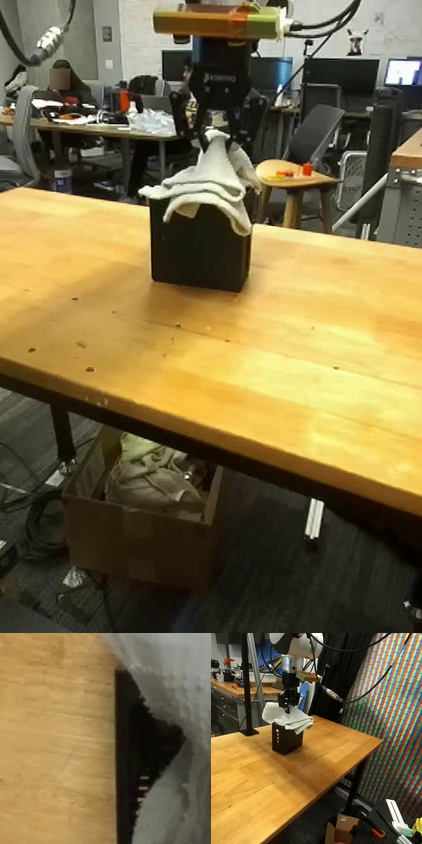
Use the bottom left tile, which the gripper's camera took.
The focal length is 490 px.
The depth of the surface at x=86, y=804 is 34.1 centimetres.
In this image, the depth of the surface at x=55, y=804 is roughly 34.3 centimetres.
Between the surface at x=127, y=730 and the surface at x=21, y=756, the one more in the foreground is the surface at x=127, y=730.
